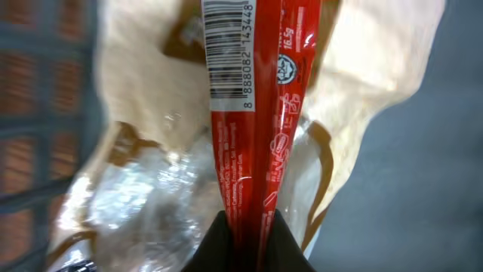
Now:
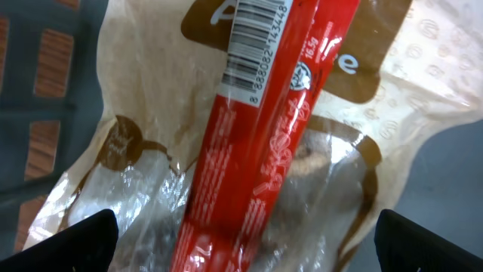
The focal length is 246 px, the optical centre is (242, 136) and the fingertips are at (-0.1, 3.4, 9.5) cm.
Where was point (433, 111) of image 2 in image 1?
[365, 95]
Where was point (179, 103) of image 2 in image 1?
[165, 107]
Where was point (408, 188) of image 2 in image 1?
[359, 160]
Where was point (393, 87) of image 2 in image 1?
[329, 77]
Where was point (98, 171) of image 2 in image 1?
[107, 170]
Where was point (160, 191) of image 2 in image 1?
[157, 180]
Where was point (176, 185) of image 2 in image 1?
[171, 173]
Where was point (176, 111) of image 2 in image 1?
[163, 113]
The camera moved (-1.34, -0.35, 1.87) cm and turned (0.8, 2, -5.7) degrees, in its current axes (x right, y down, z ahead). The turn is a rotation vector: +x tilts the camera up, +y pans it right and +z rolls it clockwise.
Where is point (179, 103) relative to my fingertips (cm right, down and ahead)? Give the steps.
Same point in image 1: (165, 107)
Lens distortion: small, but the point shifts too little to triangulate reliably
Depth by eye ≈ 9.8 cm
Right of the camera = (x - centre x) * depth / focal length = (179 - 242) * 9.8 / 246 = -2.5 cm
Down from the camera = (y - centre y) * depth / focal length = (103 - 136) * 9.8 / 246 = -1.3 cm
Offset = (right, down, depth) - fingertips = (-2.5, -1.3, 9.8) - (-0.1, 3.4, 9.5) = (-2.4, -4.7, 0.3) cm
Between the fingers? no
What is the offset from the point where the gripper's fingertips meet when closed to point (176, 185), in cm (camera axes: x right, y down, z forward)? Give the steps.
Same point in image 1: (171, 173)
Lens distortion: small
With the camera's turn undone = (171, 173) rotated by (-0.8, -2, 5.7) degrees = (158, 169)
Shift in x = 158 - 176 = -18 px
Pixels from centre = 158 - 242 = -84 px
Depth = (focal length * move right - pixels from centre * move ahead) / shift = (246 * (-1.34) - (-84) * 1.87) / (-18) = (-329.64 - (-157.08)) / (-18) = -172.56 / (-18) = 9.6 cm
Right of the camera = (x - centre x) * depth / focal length = (176 - 242) * 9.6 / 246 = -2.6 cm
Down from the camera = (y - centre y) * depth / focal length = (185 - 136) * 9.6 / 246 = 1.9 cm
Offset = (right, down, depth) - fingertips = (-2.6, 1.9, 9.6) - (-0.1, 3.4, 9.5) = (-2.5, -1.5, 0.1) cm
Between the fingers? maybe
